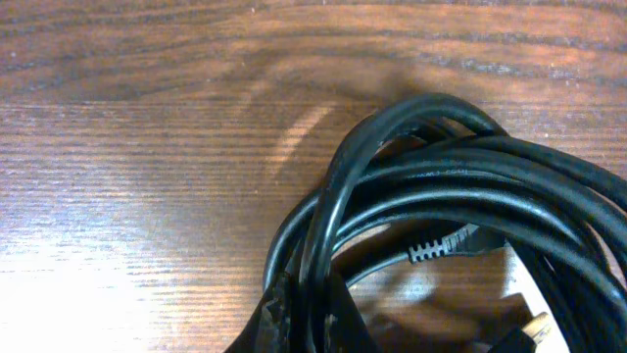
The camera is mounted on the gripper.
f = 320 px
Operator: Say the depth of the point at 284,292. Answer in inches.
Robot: Somewhere near 3.1 inches.
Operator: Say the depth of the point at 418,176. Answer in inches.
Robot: Somewhere near 3.7 inches.
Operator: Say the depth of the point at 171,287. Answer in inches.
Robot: Somewhere near 4.3 inches.
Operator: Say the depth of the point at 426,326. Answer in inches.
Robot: Somewhere near 4.6 inches.
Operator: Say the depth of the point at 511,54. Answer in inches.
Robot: Somewhere near 4.0 inches.
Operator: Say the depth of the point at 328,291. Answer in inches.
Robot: Somewhere near 3.4 inches.
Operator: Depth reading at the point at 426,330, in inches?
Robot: The point at 426,330 sits about 4.6 inches away.
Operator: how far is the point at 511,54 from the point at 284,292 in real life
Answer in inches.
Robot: That's roughly 4.0 inches.
